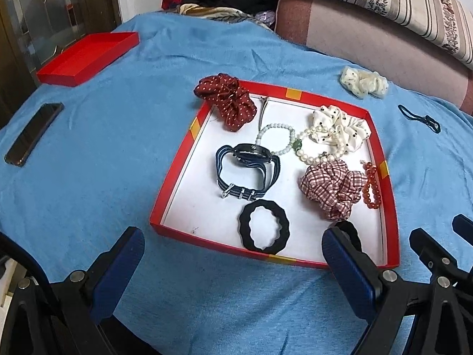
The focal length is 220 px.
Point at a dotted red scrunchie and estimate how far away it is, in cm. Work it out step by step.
Location: (226, 98)
Endpoints: (207, 76), (249, 122)
Size in the image = √((249 − 207)² + (122 − 76)²) = 62 px
Physical size ≈ 8.9 cm
Distance from the camera = focal length × physical size / size in the image = 220 × 8.9 / 62 = 31.6 cm
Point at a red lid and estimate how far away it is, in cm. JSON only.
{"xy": [87, 56], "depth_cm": 47.1}
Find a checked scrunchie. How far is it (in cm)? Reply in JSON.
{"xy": [332, 186], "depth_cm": 21.7}
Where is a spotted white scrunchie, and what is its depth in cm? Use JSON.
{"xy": [339, 127], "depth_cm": 28.9}
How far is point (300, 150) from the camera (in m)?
0.275
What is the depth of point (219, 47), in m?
0.474
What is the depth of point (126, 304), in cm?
16.3
